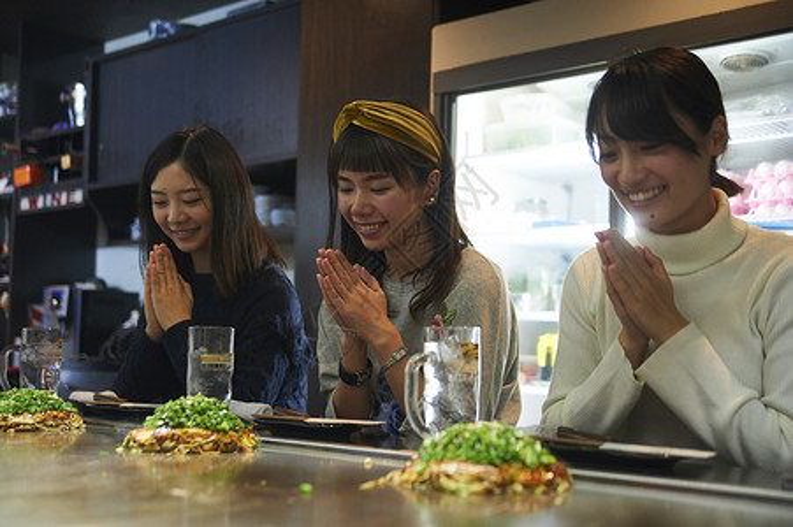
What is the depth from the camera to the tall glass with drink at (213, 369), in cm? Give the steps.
Opposite edges: (212, 326), (209, 397)
True size across the line of sight ≈ 11.4 cm
Apparent size = √((212 − 209)² + (397 − 326)²) = 71 px
Focal length ≈ 870 px
Distance from the camera = focal length × true size ÷ apparent size = 870 × 11.4 ÷ 71 = 139.7 cm
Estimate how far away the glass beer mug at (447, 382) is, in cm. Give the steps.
Opposite edges: (434, 325), (434, 435)
True size across the line of sight ≈ 14.0 cm
Apparent size = 435 − 325 = 110 px
Distance from the camera = focal length × true size ÷ apparent size = 870 × 14.0 ÷ 110 = 110.7 cm
